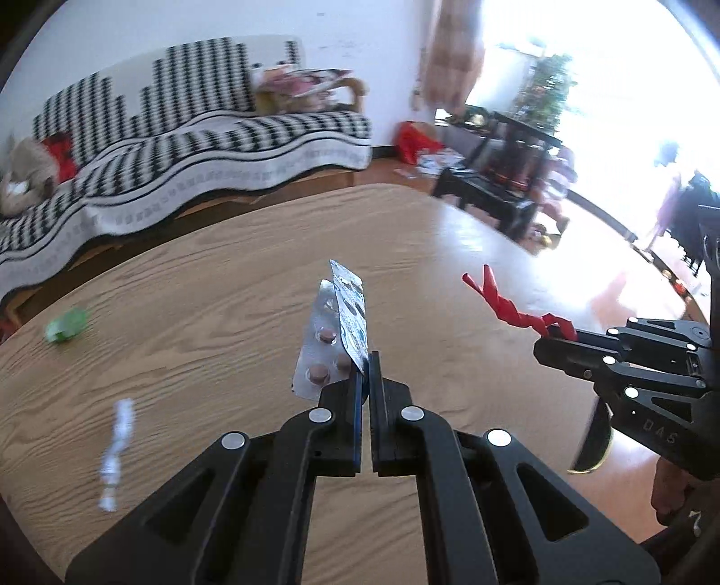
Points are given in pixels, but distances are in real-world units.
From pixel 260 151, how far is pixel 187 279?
0.630 meters

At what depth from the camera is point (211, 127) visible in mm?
777

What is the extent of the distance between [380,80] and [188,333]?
2.074 metres

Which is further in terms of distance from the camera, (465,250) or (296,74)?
(296,74)

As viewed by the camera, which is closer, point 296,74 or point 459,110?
point 296,74

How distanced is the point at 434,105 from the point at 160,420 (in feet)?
8.403

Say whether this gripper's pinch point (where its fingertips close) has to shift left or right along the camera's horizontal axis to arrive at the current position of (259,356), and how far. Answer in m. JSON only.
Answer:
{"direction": "left", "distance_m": 0.090}

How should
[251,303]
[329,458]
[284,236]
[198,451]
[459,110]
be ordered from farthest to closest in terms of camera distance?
[459,110] → [284,236] → [251,303] → [198,451] → [329,458]

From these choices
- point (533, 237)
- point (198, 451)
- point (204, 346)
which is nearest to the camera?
point (198, 451)

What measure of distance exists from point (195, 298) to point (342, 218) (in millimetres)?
243

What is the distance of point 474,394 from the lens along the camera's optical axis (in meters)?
0.224

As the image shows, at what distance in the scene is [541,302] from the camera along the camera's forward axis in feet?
1.068

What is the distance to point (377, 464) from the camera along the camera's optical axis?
2.59 inches

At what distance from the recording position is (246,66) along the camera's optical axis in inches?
35.35

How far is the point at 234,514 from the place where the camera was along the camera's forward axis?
44mm

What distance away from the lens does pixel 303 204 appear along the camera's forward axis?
1.425 ft

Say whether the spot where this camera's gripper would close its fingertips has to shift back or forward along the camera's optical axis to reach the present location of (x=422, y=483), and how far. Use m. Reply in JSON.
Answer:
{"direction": "back", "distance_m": 0.075}

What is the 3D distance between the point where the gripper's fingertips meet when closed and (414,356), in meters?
0.132

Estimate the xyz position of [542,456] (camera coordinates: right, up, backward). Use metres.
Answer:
(0.164, -0.148, -0.176)

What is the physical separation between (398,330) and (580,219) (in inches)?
107.17

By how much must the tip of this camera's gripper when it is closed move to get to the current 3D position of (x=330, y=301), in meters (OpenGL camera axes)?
(-0.017, 0.030, -0.019)

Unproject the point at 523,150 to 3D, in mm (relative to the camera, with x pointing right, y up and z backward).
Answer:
(833, 728, -1102)

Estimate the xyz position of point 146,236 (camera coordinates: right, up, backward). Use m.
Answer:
(-0.640, 0.167, -0.630)

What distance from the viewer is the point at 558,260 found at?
1281mm

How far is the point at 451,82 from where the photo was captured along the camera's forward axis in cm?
163.8

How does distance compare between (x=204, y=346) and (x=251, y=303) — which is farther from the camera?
(x=251, y=303)

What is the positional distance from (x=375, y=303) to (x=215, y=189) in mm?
706
